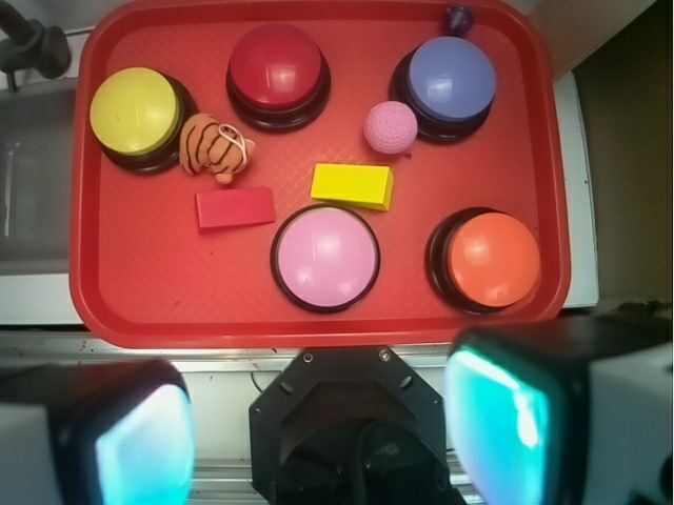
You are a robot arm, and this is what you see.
Length of the straight line joining the red tray @ x=155, y=283 and the red button @ x=275, y=62, in meters? Just the number. Answer: 0.208
Can you tell whether the red button @ x=275, y=62 is broader than 0.1 m? Answer: Nope.
distance from camera to the red tray @ x=155, y=283, in meters? Just the number. Answer: 0.295
Please tell me the depth of the red button @ x=275, y=62 as seen from the camera. Use meters. Just the number. Answer: 0.271
